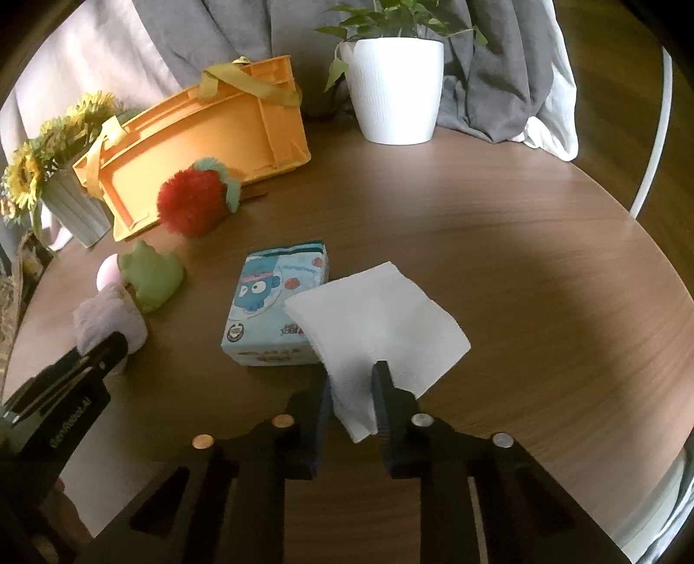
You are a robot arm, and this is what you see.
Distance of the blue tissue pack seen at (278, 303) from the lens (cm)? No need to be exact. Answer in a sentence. From the viewpoint of this photo, the blue tissue pack seen at (278, 303) is 13 centimeters away.
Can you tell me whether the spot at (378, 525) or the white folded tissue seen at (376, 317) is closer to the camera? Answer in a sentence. Weighing the spot at (378, 525) against the white folded tissue seen at (376, 317) for camera distance, the nearer is the spot at (378, 525).
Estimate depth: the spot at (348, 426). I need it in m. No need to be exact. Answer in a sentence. In camera coordinates, the spot at (348, 426) has a depth of 0.12 meters.
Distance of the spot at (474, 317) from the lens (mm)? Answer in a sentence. The spot at (474, 317) appears at a camera distance of 150 millimeters.
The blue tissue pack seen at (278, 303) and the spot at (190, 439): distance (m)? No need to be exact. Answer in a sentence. Measured in 3D, the distance from the blue tissue pack seen at (278, 303) to the spot at (190, 439) is 0.10 meters.
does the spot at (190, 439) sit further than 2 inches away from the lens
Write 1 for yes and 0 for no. 1
